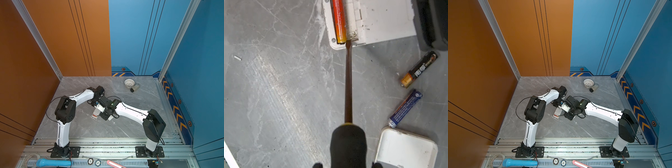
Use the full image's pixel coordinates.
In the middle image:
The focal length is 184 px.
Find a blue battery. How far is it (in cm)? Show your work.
Position in the image: (405, 109)
Opposite edges: (390, 126), (418, 91)
Span in the image = √((418 − 390)² + (126 − 91)²) = 45 px
True span ≈ 4.3 cm
Depth = focal length × true span / span in the image = 184 × 4.3 / 45 = 17.6 cm
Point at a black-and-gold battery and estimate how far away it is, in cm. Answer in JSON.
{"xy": [419, 69], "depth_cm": 18.0}
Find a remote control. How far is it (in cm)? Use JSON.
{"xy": [386, 7], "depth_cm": 18.7}
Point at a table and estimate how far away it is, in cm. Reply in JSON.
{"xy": [260, 93], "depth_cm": 20.4}
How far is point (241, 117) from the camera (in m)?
0.21
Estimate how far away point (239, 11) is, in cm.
20.5
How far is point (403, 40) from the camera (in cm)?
19.0
